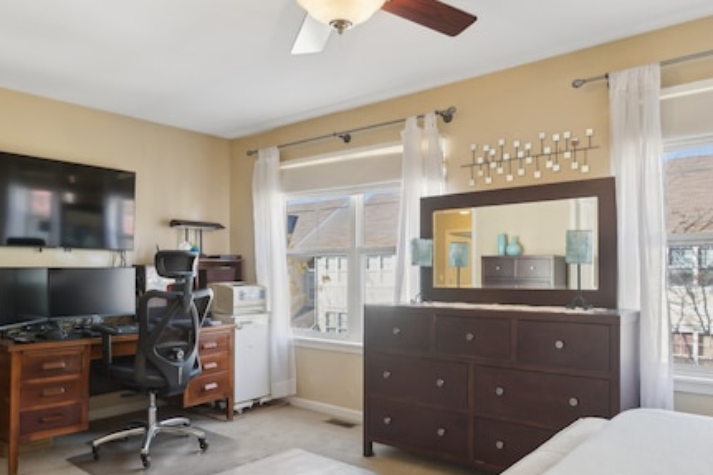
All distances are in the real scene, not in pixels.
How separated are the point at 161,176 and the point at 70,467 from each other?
2.58 m

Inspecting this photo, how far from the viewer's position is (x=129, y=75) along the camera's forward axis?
3.87 metres

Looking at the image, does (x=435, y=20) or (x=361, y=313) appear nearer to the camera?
(x=435, y=20)

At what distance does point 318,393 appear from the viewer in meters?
4.74

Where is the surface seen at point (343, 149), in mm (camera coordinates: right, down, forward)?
(-103, -725, 4590)

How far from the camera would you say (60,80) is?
3.98 m

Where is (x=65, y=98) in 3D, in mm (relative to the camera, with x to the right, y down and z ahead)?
(-2259, -1071, 4387)

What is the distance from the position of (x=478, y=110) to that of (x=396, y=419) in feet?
7.10

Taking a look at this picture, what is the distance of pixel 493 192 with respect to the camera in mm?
3589

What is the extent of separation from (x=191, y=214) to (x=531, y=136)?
326cm

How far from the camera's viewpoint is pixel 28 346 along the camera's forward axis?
339 centimetres

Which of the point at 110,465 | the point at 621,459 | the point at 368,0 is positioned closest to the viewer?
the point at 621,459

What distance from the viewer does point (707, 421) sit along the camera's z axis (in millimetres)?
1838

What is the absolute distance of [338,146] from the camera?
465cm

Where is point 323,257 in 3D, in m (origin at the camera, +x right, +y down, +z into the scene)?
(-0.29, 0.19, 4.94)

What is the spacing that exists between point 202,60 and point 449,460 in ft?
9.71

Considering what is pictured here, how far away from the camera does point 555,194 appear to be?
3.30 m

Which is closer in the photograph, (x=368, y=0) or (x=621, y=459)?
(x=621, y=459)

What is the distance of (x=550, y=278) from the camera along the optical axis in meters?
3.29

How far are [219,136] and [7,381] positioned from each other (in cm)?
298

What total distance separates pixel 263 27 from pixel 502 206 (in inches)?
71.5

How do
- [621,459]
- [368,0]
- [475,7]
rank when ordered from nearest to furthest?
1. [621,459]
2. [368,0]
3. [475,7]

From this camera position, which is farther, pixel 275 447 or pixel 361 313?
pixel 361 313
